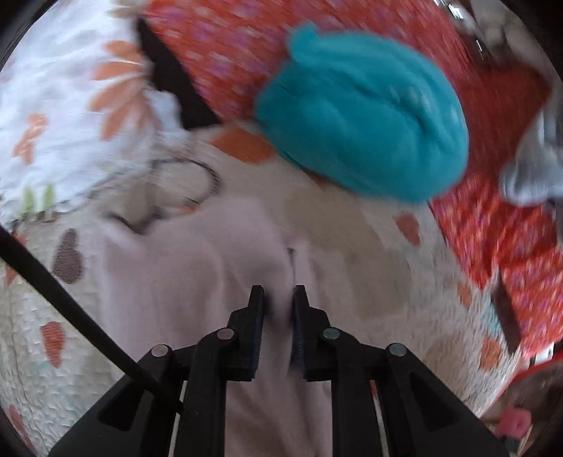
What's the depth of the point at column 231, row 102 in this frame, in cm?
31.6 centimetres
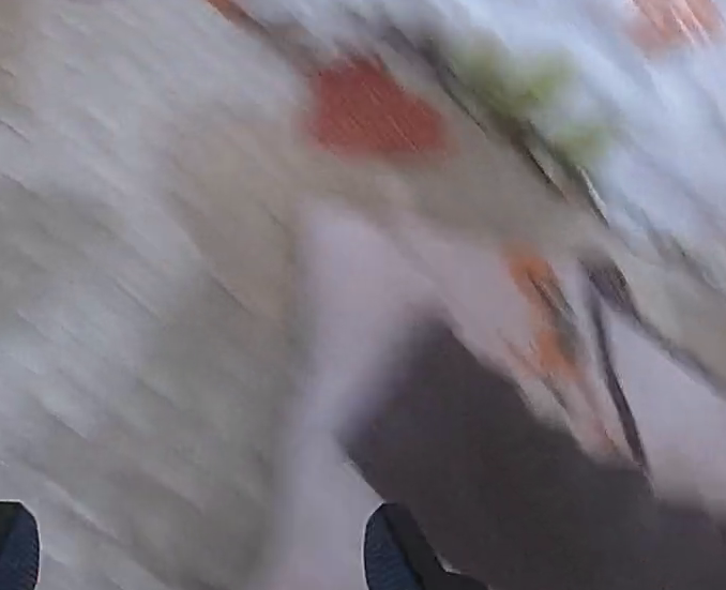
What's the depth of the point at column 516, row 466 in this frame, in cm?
25.0 centimetres
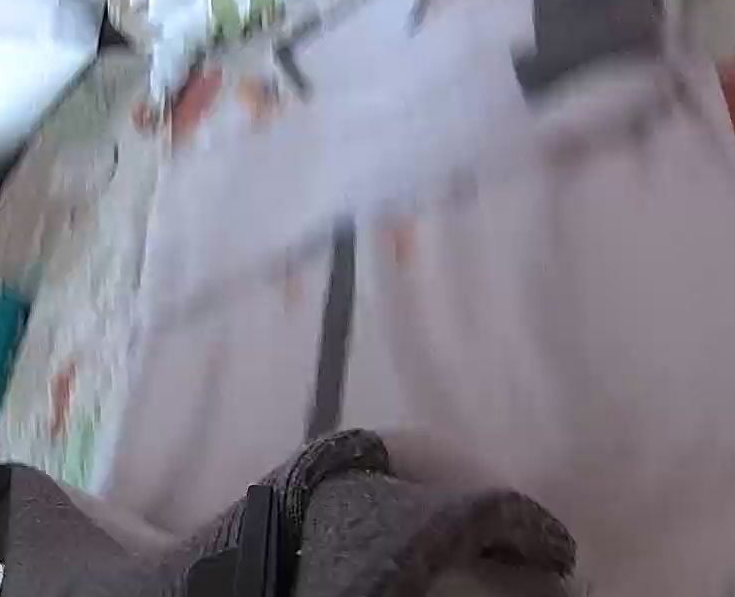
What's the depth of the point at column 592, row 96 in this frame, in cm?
24.3 centimetres
